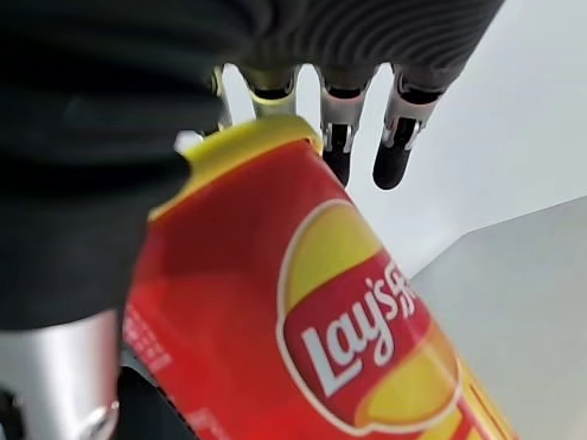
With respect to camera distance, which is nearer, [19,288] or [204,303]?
[19,288]

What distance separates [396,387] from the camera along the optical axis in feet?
0.297

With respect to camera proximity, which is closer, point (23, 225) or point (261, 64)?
point (23, 225)

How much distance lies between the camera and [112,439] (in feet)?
0.249

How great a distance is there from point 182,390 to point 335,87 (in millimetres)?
103

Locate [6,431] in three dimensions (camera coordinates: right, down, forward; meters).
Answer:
(-0.051, 0.037, 0.065)

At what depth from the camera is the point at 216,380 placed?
87 mm

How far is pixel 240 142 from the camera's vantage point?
9.4 cm

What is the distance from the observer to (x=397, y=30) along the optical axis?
78 millimetres

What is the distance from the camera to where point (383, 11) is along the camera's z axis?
0.236 ft

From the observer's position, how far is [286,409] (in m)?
0.086

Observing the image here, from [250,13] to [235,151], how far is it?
0.037 m

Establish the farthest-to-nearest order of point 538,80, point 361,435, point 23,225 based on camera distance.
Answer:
1. point 538,80
2. point 361,435
3. point 23,225

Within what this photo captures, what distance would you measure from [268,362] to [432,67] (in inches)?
3.25

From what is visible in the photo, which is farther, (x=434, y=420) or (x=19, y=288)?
(x=434, y=420)

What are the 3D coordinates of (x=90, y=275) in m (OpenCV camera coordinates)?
(-0.031, 0.009, 0.058)

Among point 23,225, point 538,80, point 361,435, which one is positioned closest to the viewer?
point 23,225

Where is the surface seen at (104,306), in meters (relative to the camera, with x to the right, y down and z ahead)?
(-0.031, 0.014, 0.062)

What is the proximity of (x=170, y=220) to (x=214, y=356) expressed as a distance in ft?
0.112

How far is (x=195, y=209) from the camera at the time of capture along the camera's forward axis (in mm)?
90

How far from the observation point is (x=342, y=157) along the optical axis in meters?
0.172
